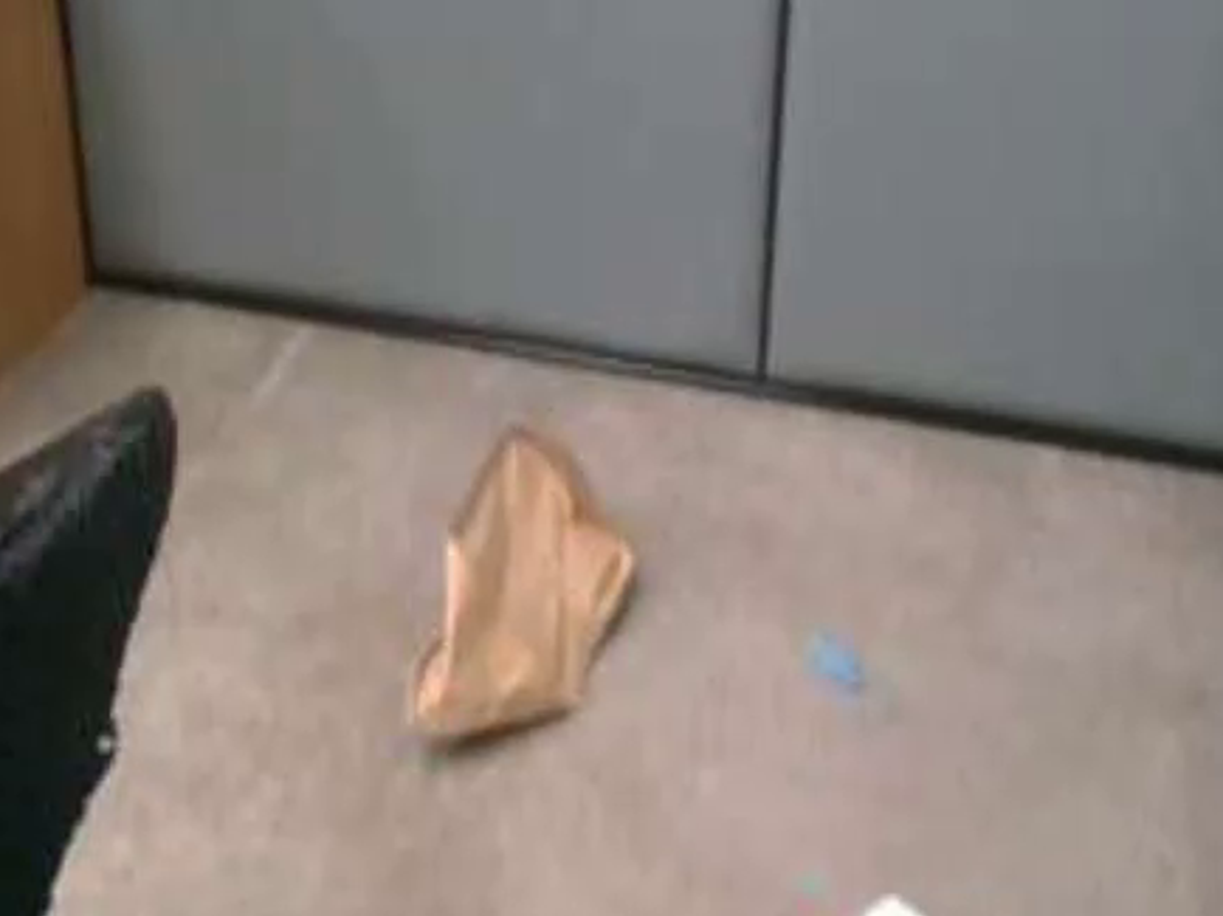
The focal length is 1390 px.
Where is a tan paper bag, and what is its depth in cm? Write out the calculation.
Position in the image: (517, 618)
Edge pixels: (448, 747), (583, 477)
Apparent size = √((583 − 448)² + (747 − 477)²) = 302 px
Physical size ≈ 19.1 cm
Depth = focal length × physical size / apparent size = 1390 × 19.1 / 302 = 87.9 cm
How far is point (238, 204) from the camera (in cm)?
114.8
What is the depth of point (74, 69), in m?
1.132
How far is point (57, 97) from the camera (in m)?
1.112
